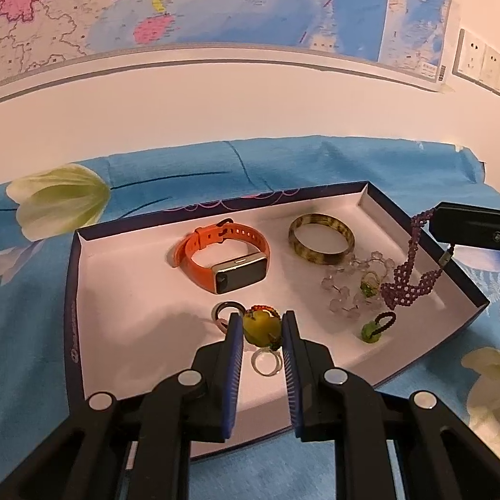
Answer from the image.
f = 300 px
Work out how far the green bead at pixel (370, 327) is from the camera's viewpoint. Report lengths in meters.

0.192m

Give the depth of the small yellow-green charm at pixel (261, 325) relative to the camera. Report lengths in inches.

4.8in

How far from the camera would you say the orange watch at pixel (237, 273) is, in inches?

8.2in

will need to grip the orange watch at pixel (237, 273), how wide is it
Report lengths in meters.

0.070m

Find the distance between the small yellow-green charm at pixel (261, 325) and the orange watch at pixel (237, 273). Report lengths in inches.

3.5in

